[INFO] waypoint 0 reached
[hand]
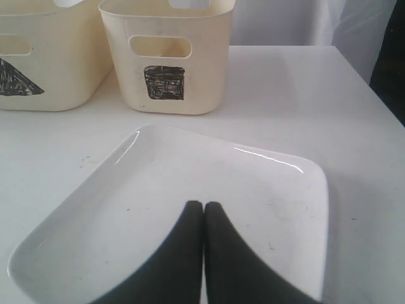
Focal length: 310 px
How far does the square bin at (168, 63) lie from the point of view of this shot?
41 cm.
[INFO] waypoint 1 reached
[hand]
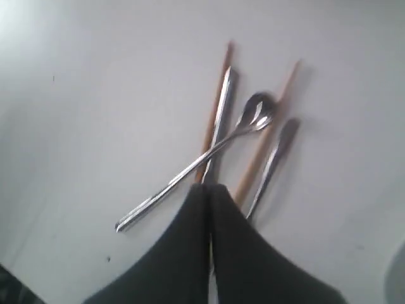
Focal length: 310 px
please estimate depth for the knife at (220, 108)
29 cm.
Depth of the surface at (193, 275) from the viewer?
7 cm.
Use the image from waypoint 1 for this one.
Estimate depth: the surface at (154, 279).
7 cm.
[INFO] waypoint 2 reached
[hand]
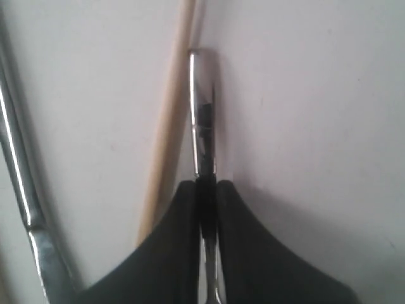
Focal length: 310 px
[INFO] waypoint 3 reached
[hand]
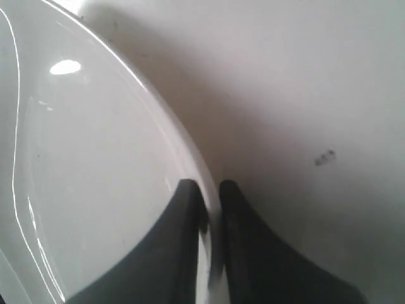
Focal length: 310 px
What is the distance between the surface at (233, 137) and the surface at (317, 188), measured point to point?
4 cm.
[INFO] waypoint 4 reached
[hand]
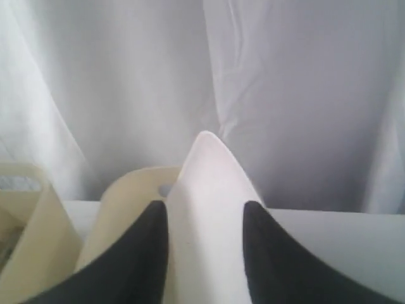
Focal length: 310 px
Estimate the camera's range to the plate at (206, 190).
31 cm.
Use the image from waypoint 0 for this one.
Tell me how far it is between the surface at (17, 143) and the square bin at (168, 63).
23 cm.
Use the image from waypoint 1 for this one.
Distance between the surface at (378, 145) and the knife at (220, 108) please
14 cm.
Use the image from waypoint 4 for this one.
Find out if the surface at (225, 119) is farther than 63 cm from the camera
No.
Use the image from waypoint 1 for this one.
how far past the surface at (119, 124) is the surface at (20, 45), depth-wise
6 cm.
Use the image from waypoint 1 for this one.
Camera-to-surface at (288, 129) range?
27 cm.
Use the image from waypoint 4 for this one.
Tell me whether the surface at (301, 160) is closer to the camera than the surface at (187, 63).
No.
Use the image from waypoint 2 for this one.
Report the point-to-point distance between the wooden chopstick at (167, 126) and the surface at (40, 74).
6 cm.
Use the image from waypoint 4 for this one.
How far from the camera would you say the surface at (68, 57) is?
44 cm.
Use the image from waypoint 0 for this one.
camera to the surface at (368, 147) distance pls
41 cm.
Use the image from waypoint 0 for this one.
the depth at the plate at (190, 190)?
35 cm.
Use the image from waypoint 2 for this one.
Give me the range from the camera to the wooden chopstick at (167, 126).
13 cm.
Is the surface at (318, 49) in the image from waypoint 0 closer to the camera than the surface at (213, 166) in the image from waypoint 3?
No.
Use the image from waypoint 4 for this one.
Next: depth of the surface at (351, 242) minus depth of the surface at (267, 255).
37 cm.
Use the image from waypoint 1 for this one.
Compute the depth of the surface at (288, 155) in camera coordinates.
27 cm.
